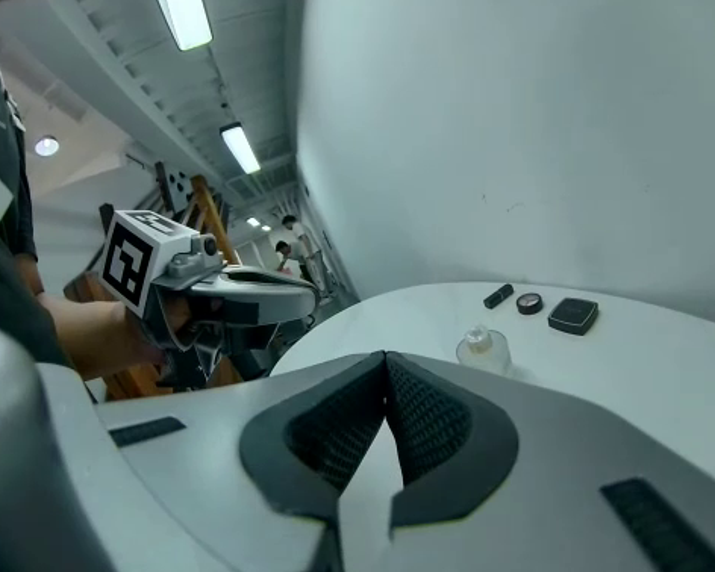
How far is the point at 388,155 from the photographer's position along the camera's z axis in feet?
2.364

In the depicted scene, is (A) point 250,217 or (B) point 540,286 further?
(A) point 250,217

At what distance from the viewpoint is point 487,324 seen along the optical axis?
1.323ft

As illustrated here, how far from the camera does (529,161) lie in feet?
0.952

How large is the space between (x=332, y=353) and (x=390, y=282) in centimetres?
90.0

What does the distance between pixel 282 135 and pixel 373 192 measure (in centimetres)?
247.1

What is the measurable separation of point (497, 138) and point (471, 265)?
1.201 feet

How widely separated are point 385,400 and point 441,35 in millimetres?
589

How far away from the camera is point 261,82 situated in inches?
59.17

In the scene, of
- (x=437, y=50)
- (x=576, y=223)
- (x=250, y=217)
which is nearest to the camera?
(x=576, y=223)

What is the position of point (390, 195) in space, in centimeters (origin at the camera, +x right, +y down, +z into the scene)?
(12.7, -36.3, 86.8)

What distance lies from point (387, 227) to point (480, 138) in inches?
28.13

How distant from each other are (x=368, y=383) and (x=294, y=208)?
4223mm

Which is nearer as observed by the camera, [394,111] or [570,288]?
[570,288]

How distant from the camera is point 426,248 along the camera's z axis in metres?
0.812

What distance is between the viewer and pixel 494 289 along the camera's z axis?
1.621 feet

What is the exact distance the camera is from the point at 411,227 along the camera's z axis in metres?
0.835

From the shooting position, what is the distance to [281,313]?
195 millimetres

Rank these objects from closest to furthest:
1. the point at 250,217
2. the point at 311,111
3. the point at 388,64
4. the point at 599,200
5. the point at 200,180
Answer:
the point at 599,200 < the point at 388,64 < the point at 311,111 < the point at 200,180 < the point at 250,217

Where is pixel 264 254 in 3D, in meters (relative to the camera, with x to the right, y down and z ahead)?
(-1.708, -0.529, 4.080)

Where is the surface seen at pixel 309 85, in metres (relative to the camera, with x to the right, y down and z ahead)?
(-0.339, -1.210, 1.086)

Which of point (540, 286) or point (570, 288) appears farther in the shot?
point (540, 286)

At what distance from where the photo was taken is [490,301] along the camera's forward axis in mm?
434
